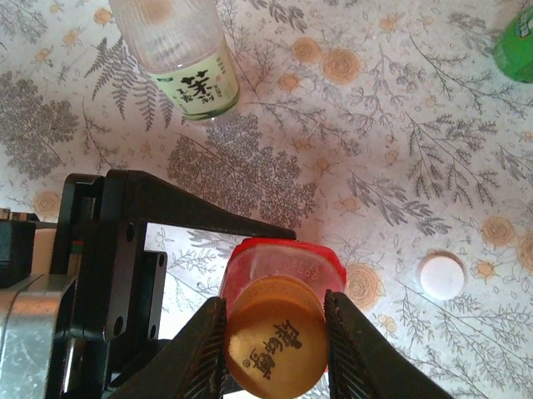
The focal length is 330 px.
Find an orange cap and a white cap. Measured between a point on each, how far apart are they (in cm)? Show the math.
Orange cap: pixel (276, 340), depth ≈ 8.7 cm
White cap: pixel (442, 275), depth ≈ 28.9 cm
Offset across the image ≈ 15.7 cm
Depth offset = 28.9 − 8.7 = 20.2 cm
Straight-line distance = √(offset across the image² + depth offset²) = √(15.7² + 20.2²) = 25.6 cm
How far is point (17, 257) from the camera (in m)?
0.08
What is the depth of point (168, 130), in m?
0.33
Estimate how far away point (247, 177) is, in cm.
32.2
